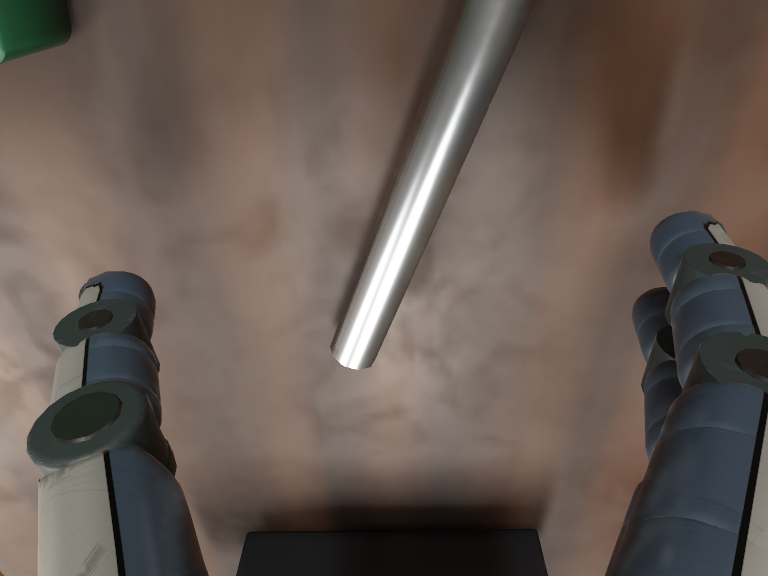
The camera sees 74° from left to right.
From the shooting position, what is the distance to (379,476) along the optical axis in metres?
0.22

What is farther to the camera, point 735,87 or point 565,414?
point 565,414

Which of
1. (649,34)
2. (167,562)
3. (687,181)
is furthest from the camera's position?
(687,181)

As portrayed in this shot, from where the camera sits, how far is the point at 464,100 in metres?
0.12

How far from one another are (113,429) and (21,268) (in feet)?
0.39

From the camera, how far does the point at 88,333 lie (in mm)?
97

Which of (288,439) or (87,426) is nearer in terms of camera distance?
(87,426)

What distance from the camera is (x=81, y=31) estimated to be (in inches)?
4.85

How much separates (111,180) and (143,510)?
110 mm

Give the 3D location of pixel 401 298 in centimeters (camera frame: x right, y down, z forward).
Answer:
(0.5, 0.3, 15.1)

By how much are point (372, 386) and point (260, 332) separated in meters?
0.05

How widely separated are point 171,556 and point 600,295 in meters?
0.14

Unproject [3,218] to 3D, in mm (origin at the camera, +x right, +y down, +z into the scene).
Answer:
(-115, -21, 153)

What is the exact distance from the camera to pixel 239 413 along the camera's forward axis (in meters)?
0.20

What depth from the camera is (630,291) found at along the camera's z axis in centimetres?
16.3

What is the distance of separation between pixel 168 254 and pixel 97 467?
0.10m

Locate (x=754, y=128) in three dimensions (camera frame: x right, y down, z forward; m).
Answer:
(0.097, -0.042, 0.133)

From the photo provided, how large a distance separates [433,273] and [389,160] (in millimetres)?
40

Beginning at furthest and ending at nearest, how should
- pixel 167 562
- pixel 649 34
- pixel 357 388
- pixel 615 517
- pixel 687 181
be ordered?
pixel 615 517 → pixel 357 388 → pixel 687 181 → pixel 649 34 → pixel 167 562

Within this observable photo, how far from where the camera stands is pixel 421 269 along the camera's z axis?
0.16m

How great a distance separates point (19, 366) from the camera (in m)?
0.19

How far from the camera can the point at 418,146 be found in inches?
4.89

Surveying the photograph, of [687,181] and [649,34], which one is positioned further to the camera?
[687,181]
